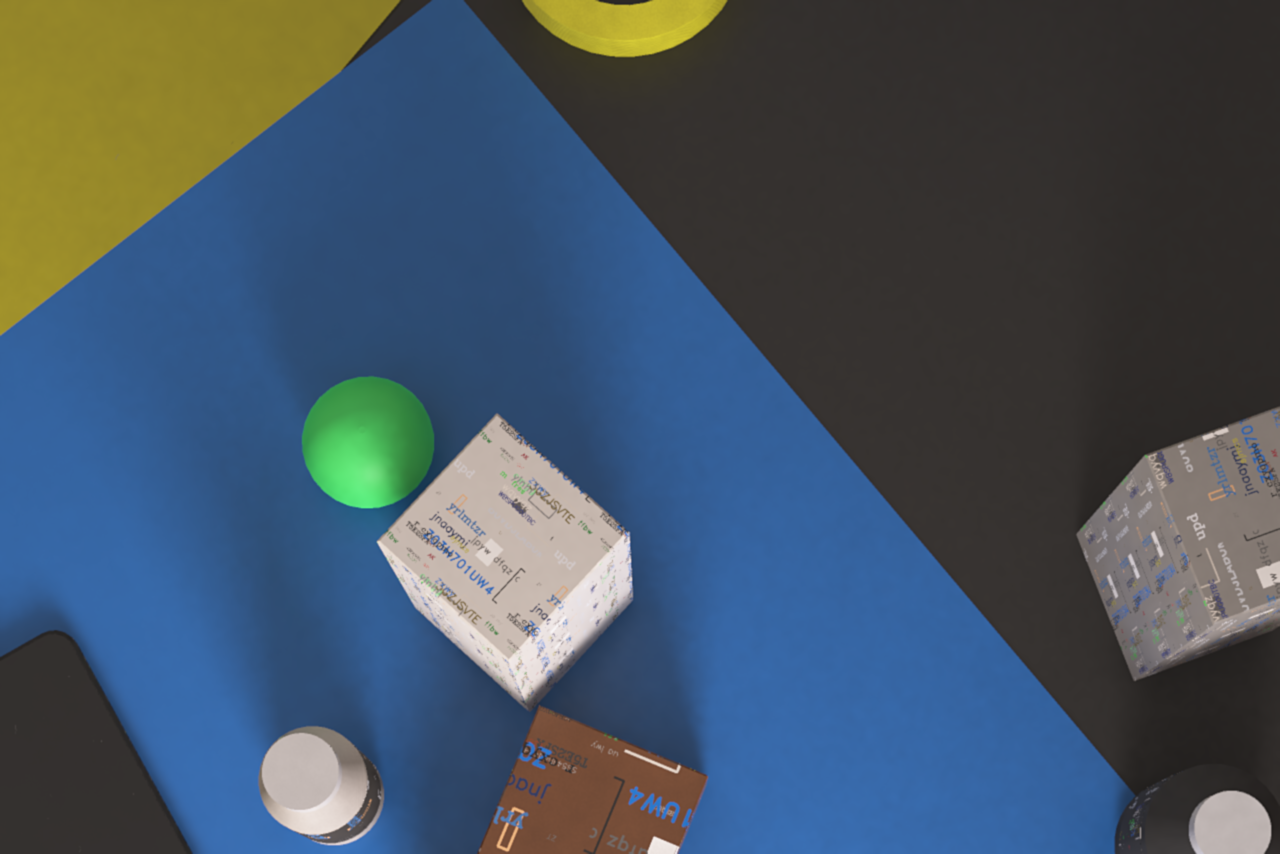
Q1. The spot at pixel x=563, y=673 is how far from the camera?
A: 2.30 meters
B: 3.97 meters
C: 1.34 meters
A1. C

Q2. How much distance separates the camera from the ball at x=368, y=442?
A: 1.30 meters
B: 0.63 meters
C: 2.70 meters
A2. A

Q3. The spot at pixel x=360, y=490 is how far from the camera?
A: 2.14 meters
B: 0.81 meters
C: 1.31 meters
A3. C

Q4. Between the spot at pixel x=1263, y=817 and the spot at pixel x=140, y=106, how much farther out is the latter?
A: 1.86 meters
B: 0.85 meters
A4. B

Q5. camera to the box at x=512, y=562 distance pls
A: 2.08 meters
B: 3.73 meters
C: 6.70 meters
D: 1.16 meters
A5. D

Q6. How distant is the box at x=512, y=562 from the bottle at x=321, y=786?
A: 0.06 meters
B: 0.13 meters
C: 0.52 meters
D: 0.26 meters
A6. B

